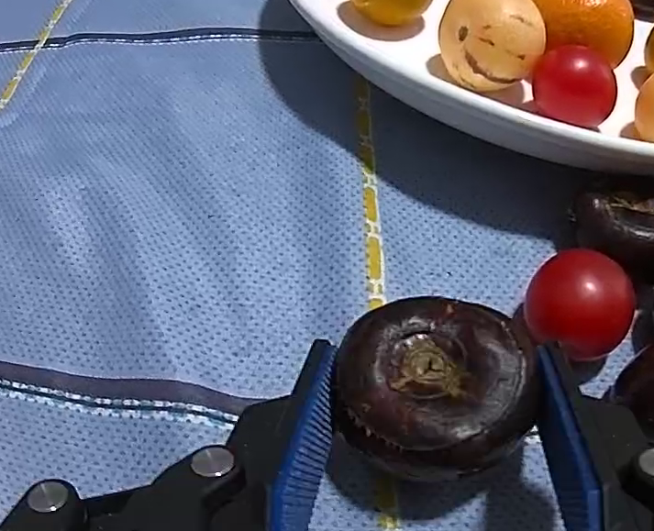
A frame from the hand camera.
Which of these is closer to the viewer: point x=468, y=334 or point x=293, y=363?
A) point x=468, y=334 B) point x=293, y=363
A

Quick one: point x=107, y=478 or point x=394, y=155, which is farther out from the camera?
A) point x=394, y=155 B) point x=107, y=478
A

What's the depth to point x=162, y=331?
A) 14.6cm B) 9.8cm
A

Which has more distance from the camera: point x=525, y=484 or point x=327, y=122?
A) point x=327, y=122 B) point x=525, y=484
A

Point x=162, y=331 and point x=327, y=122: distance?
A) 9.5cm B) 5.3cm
A

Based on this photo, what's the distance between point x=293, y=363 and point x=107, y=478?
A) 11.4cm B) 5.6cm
B

